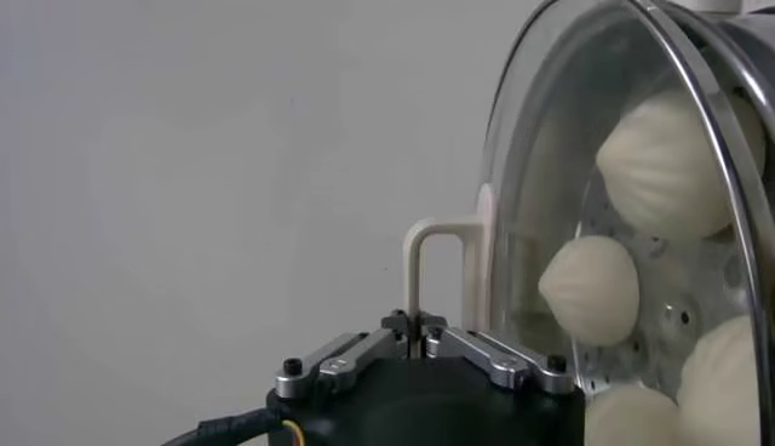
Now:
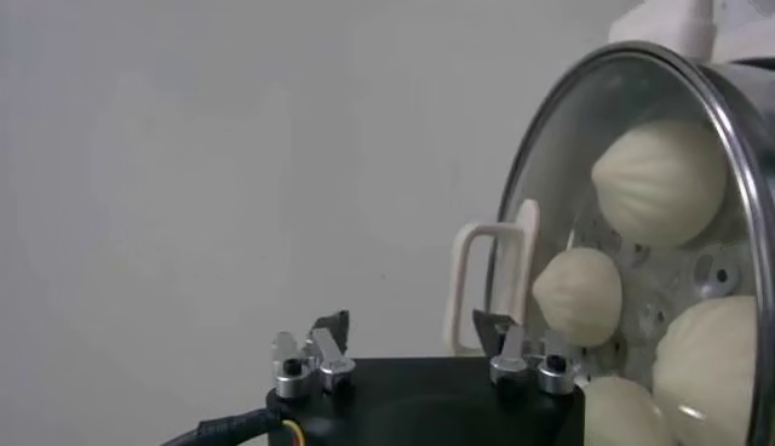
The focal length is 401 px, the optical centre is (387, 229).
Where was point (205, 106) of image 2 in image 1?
[184, 107]
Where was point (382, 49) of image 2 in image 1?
[363, 26]
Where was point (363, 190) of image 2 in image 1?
[358, 182]
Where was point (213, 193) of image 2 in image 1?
[203, 198]
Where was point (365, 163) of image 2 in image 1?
[356, 152]
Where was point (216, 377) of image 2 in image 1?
[227, 383]
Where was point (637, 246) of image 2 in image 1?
[653, 237]
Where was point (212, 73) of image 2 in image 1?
[187, 72]
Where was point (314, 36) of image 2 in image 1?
[289, 21]
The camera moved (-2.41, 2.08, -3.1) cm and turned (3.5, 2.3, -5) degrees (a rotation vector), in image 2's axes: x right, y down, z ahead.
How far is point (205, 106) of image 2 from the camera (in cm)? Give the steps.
Same point in image 1: (184, 107)
Lens distortion: small
Without the rotation = (184, 107) rotated by (-3.5, -2.3, 5) degrees = (178, 113)
Disparity in x = 178 − 205 = -27 px
Pixels from centre = 178 − 387 = -209 px
Depth = (focal length × move right − pixels from centre × move ahead) ÷ disparity = (401 × (-2.41) − (-209) × (-3.1)) ÷ (-27) = (-966.41 − 647.9) ÷ (-27) = -1614.31 ÷ (-27) = 59.8 cm
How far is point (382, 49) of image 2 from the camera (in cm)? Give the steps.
Same point in image 1: (363, 26)
Lens distortion: small
Without the rotation = (363, 26) rotated by (-3.5, -2.3, 5) degrees = (364, 53)
Disparity in x = 364 − 382 = -18 px
Pixels from centre = 364 − 387 = -23 px
Depth = (focal length × move right − pixels from centre × move ahead) ÷ disparity = (401 × (-2.41) − (-23) × (-3.1)) ÷ (-18) = (-966.41 − 71.3) ÷ (-18) = -1037.71 ÷ (-18) = 57.7 cm
